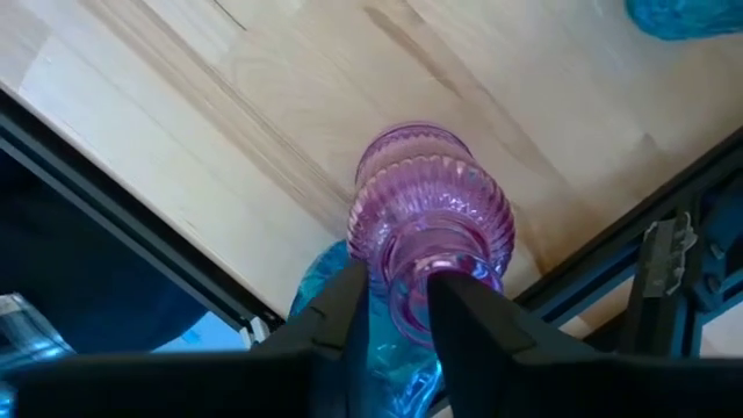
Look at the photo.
Seen from my wrist camera, is the blue vase located at column 675, row 19 above or below my line, and how far in cm? A rough figure will do. Use signs: + is up.
+8

The blue vase located at column 675, row 19: how far in front of the fingers, along the direction the hand points in cm? A rough figure will do.
10

The blue vase located at column 675, row 19, relative to the gripper: left side or right side?
right

Is the fingertip distance to the ribbed pink vase located at column 432, row 218 shorter than 3.8 cm? True or false?
true

